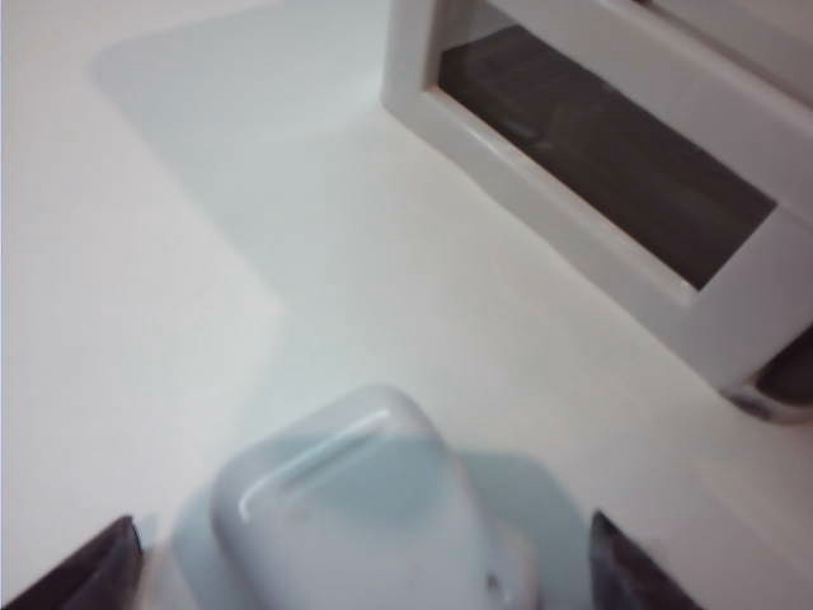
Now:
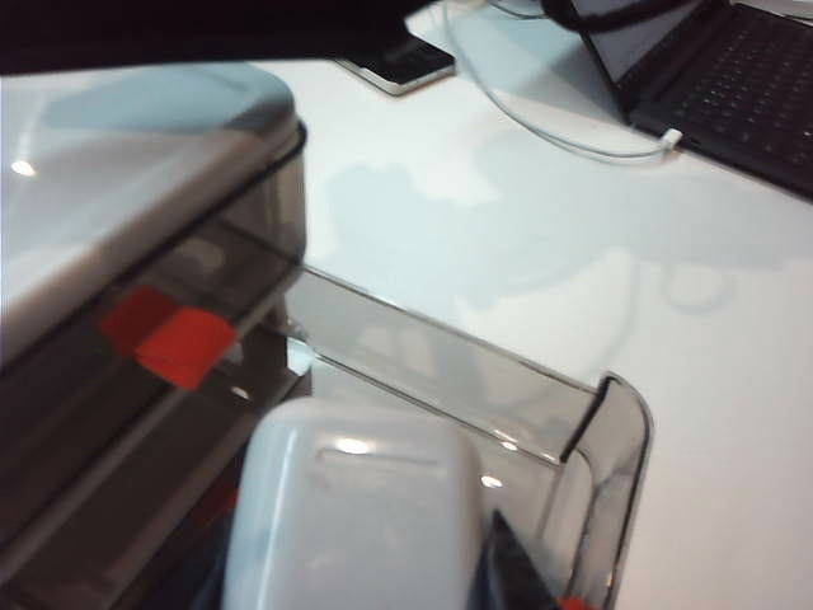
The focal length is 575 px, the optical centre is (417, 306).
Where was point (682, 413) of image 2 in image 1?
out of view
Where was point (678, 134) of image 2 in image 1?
out of view
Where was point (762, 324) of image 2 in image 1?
out of view
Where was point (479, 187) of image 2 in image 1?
out of view
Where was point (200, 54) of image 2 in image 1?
moved
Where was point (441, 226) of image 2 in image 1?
out of view
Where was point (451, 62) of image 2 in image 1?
out of view
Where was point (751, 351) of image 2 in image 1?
out of view
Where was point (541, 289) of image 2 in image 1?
out of view
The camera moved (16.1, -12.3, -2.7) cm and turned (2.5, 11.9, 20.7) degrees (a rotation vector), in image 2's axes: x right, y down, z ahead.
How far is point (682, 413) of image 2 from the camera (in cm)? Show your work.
In image 1: out of view, so can't triangulate
Depth by eye ≈ 27.7 cm
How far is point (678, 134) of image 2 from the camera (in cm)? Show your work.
In image 1: out of view, so can't triangulate
Depth by eye ≈ 41.7 cm
